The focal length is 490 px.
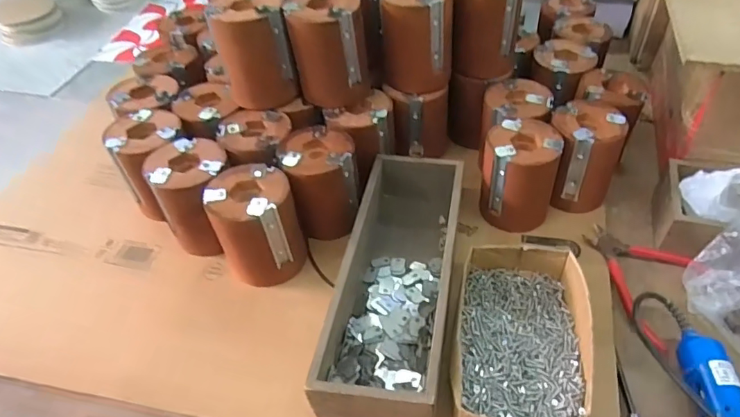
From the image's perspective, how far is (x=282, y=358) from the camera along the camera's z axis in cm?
45.9

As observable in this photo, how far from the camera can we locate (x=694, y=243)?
47.1cm

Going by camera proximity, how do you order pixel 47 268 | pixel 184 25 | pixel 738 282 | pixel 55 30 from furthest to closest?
pixel 55 30, pixel 184 25, pixel 47 268, pixel 738 282

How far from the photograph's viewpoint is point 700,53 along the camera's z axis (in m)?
0.403

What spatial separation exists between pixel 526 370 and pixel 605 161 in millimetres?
249

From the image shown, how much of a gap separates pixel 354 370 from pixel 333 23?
329 millimetres

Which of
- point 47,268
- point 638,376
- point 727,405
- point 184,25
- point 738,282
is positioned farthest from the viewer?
point 184,25

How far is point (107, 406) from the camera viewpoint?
456 mm

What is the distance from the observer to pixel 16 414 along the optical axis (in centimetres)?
46.4

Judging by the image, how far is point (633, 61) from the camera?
77.9 centimetres

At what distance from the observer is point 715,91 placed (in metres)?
0.472

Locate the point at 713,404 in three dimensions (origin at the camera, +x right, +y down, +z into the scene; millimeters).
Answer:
(280, 160, 365)

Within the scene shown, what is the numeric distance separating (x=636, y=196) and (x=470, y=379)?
34.3cm

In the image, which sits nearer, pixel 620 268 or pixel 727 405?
pixel 727 405

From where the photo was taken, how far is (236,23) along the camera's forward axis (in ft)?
1.688

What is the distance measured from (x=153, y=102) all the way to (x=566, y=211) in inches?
19.35

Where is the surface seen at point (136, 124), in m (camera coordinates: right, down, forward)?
(-0.248, -0.089, 0.572)

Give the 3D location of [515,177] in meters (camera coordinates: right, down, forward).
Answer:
(0.150, -0.031, 0.492)

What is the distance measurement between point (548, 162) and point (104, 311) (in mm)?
467

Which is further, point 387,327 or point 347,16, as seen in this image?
point 347,16

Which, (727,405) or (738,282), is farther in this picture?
(738,282)

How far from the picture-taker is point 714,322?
444 mm

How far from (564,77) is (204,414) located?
0.539 m
